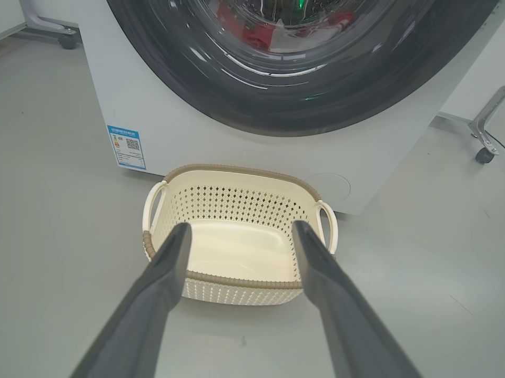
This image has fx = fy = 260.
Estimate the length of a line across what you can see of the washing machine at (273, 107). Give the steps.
Actual size ~ 55.3 cm
Edge pixels: (100, 107), (440, 107)
Size in pixels = 440 - 100 = 340 px
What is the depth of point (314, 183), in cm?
51.8
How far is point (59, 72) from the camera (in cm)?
86.7
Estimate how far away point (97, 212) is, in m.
0.52
